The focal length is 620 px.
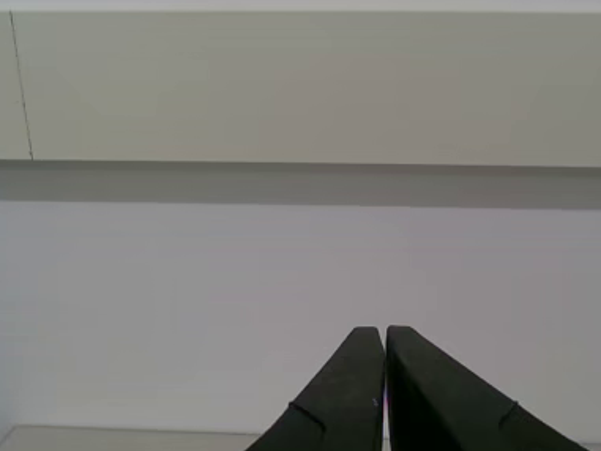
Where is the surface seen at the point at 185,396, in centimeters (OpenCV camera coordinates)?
(-10.0, 14.9, 53.6)

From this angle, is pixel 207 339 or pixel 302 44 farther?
pixel 207 339

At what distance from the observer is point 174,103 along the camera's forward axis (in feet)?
1.462

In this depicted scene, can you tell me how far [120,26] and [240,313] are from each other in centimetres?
23.6

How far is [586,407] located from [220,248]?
1.129 feet

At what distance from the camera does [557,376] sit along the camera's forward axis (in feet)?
1.694

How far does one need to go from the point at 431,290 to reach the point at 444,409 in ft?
1.443

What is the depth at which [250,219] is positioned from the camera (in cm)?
49.3

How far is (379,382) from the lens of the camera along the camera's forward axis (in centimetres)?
7.9

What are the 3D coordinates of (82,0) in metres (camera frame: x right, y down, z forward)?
(-0.155, -0.160, 0.451)

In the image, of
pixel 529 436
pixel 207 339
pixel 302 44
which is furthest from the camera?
pixel 207 339

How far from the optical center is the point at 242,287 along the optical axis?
0.508m

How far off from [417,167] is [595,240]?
15.5 cm

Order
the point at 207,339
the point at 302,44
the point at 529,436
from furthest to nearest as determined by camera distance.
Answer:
the point at 207,339 → the point at 302,44 → the point at 529,436

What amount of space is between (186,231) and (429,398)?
0.437 meters

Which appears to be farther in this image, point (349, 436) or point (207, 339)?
point (207, 339)

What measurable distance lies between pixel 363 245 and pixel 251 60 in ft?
0.542

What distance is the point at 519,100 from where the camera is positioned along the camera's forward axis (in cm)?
43.2

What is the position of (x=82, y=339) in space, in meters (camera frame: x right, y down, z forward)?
(-0.184, 0.097, 0.526)

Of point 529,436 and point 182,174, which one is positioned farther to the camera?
point 182,174

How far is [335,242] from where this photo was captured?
1.620 feet

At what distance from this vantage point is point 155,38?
1.430ft

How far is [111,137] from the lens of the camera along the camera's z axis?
45.5 cm
